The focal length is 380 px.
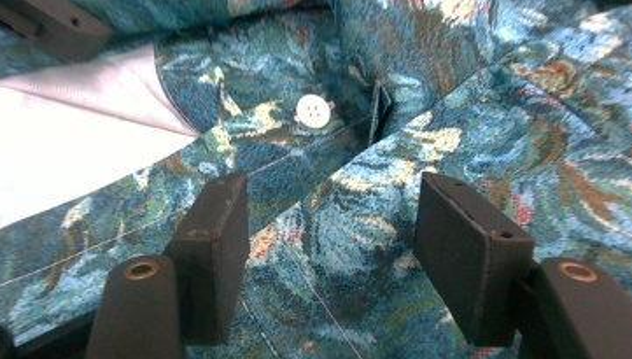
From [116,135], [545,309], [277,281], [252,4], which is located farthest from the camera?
[252,4]

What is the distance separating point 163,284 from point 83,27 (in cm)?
10.9

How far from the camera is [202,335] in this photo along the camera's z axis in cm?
7.2

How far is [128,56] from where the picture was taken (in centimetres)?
14.7

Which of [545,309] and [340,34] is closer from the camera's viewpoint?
[545,309]

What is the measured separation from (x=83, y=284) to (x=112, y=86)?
0.240 ft

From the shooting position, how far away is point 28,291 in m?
0.113

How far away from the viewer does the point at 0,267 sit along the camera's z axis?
115 mm

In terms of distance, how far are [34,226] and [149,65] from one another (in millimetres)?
71

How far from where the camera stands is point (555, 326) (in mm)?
59

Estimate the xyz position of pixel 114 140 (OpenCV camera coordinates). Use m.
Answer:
(-0.072, -0.014, 0.133)

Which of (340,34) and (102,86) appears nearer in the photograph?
(102,86)

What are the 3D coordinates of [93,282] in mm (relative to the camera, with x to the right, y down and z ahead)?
(-66, 30, 108)

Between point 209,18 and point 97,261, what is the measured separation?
10.5cm

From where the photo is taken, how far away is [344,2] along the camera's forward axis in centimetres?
16.1

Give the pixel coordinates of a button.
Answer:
[312, 109]

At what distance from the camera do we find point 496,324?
0.073 m

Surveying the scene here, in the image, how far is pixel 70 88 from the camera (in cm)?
13.8
